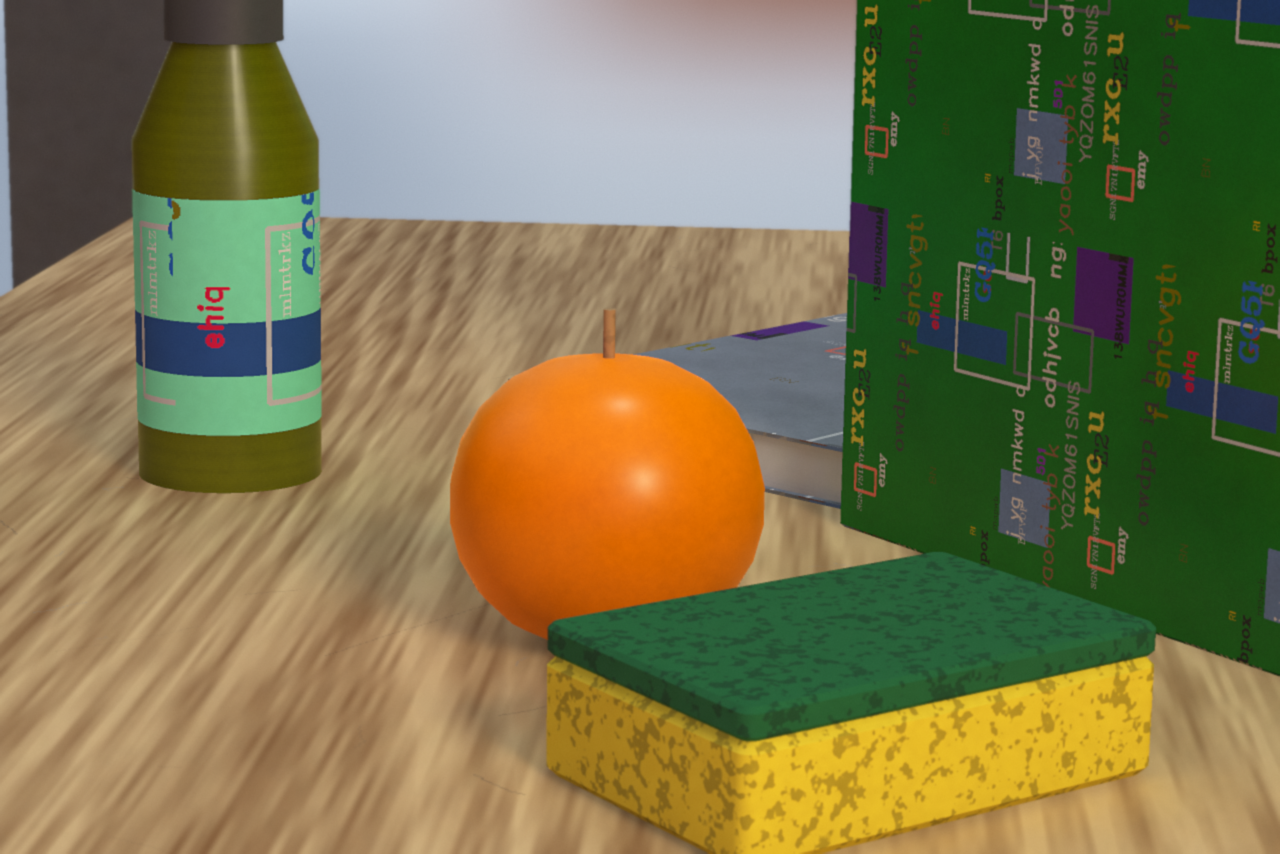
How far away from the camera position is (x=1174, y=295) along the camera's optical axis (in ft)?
1.989

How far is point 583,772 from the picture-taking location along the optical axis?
1.697 feet

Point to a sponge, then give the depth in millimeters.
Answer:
(847, 703), 486 millimeters

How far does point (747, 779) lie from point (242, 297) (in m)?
0.286

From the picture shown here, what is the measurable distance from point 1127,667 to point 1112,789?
0.022 metres

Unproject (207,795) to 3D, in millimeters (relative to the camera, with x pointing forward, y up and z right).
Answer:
(516, -66, -77)

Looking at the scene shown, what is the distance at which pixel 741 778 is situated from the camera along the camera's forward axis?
0.478m

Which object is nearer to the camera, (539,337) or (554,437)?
(554,437)

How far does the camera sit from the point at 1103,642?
519mm

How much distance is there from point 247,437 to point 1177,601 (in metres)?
0.245

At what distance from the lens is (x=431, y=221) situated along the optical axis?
118.9 centimetres

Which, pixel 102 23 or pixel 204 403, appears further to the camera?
pixel 102 23

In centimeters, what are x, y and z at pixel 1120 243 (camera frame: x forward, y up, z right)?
(61.8, 3.9, 10.2)

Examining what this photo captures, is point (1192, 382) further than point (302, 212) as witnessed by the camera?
No

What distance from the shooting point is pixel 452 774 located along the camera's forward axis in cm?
52.9

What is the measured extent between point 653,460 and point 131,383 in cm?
32.6

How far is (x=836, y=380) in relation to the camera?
806mm

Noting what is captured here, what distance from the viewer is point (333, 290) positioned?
102.5 cm
